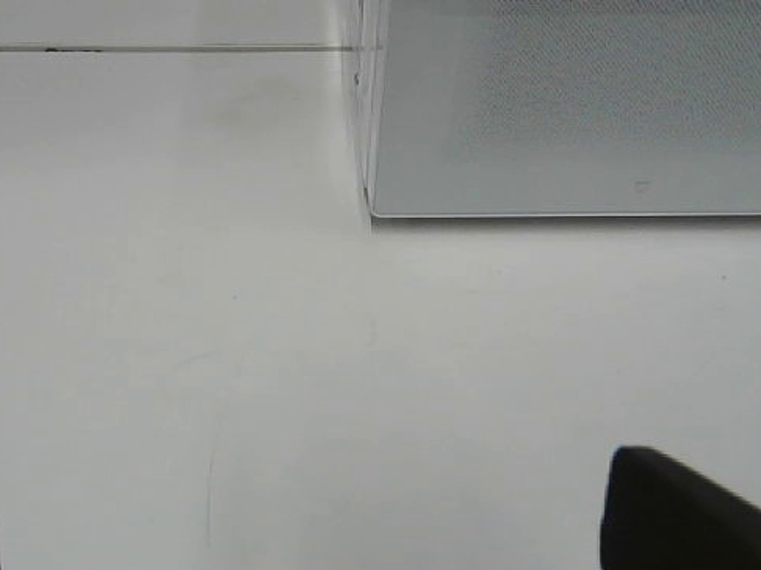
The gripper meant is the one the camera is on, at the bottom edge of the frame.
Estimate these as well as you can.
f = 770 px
The vertical component of the microwave at pixel column 500, row 108's offset from the gripper axis, in the wrist image, is 3.9 cm up.
The fingertips would come level with the microwave at pixel column 500, row 108 after a forward move of 36.5 cm.
For the fingers to line up with the microwave at pixel column 500, row 108, the hand should shift 12.1 cm right.
